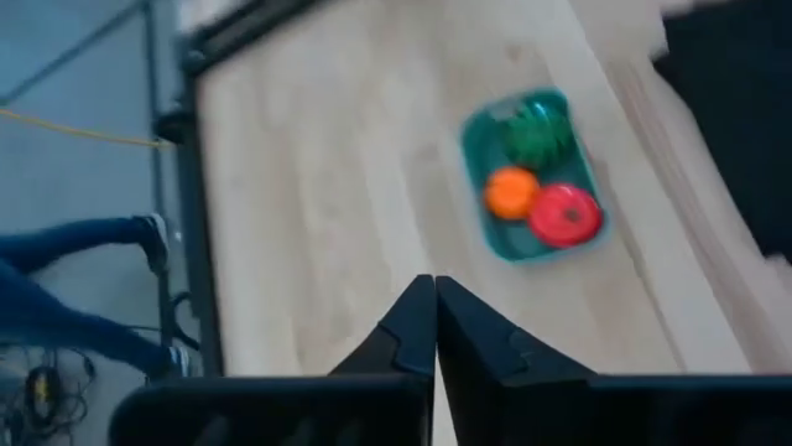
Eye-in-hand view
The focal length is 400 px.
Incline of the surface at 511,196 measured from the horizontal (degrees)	9
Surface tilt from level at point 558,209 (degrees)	6
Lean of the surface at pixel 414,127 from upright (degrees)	90
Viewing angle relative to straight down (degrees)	26
